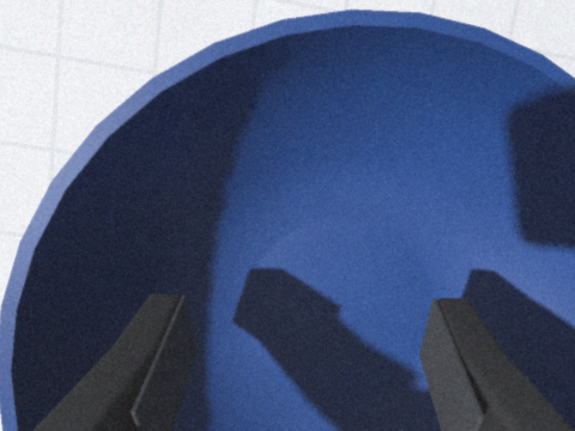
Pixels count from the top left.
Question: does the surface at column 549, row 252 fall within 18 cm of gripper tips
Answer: yes

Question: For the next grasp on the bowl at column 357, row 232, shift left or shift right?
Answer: right

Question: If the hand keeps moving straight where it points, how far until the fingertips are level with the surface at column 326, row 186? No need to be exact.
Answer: ~0.04 m

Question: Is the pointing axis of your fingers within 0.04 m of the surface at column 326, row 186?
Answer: yes

